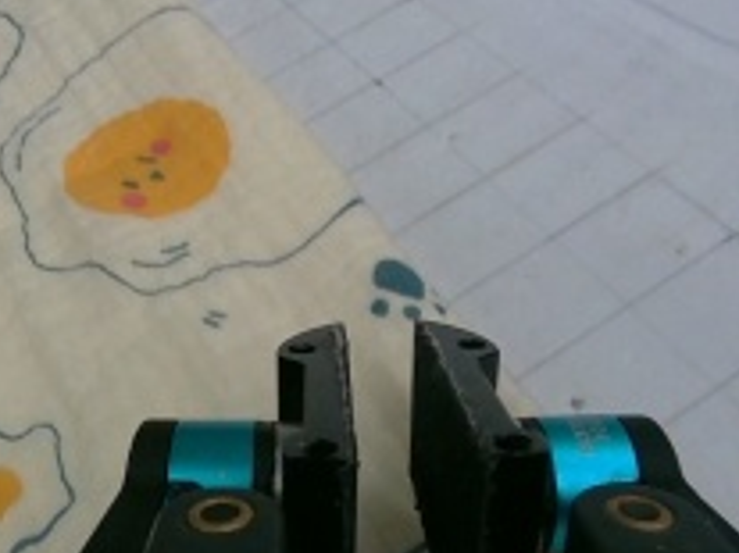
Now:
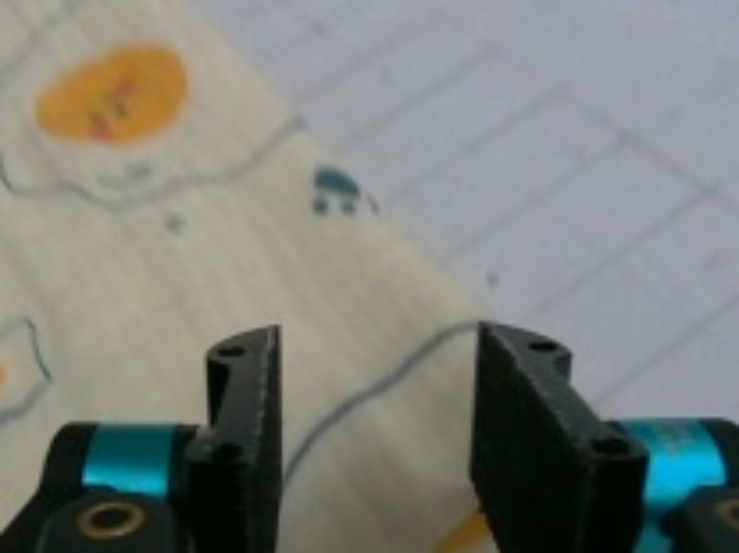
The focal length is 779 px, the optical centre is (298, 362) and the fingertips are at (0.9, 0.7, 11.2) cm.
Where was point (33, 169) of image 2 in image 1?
[62, 242]
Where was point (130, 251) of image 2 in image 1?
[164, 348]
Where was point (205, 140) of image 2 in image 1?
[249, 217]
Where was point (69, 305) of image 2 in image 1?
[97, 409]
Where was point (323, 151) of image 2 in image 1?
[383, 238]
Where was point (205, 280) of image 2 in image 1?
[246, 388]
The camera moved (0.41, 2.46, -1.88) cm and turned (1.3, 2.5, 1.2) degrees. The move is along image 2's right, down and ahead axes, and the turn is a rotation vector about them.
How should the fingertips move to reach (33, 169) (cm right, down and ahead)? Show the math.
In image 1: (62, 242)
Lens distortion: small
With the camera's turn undone = (62, 242) rotated by (-1.3, -2.5, -1.2) degrees = (23, 264)
Shift in y = 264 - 169 = 95 px
Pixels from centre = 264 - 362 = -98 px
Depth = (focal length × move down - pixels from centre × move ahead) / shift = (779 × 2.46 - (-98) × (-1.88)) / 95 = (1916.34 - 184.24) / 95 = 1732.1 / 95 = 18.2 cm
Right of the camera = (x - centre x) × depth / focal length = (33 - 298) × 18.2 / 779 = -6.2 cm
Down from the camera = (y - centre y) × depth / focal length = (169 - 362) × 18.2 / 779 = -4.5 cm
Offset = (right, down, depth) - fingertips = (-6.2, -4.5, 18.2) - (0.9, 0.7, 11.2) = (-7.1, -5.2, 7.0) cm
If I closed now, would that point be between the fingertips? no
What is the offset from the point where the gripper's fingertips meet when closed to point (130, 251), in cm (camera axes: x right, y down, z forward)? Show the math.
In image 1: (164, 348)
Lens distortion: small
With the camera's turn undone = (164, 348) rotated by (-1.3, -2.5, -1.2) degrees = (129, 369)
Shift in y = 369 - 251 = 118 px
Pixels from centre = 369 - 362 = 7 px
Depth = (focal length × move down - pixels from centre × move ahead) / shift = (779 × 2.46 - 7 × (-1.88)) / 118 = (1916.34 - (-13.16)) / 118 = 1929.5 / 118 = 16.4 cm
Right of the camera = (x - centre x) × depth / focal length = (130 - 298) × 16.4 / 779 = -3.5 cm
Down from the camera = (y - centre y) × depth / focal length = (251 - 362) × 16.4 / 779 = -2.3 cm
Offset = (right, down, depth) - fingertips = (-3.5, -2.3, 16.4) - (0.9, 0.7, 11.2) = (-4.4, -3.0, 5.2) cm
If I closed now, would that point be between the fingertips? no
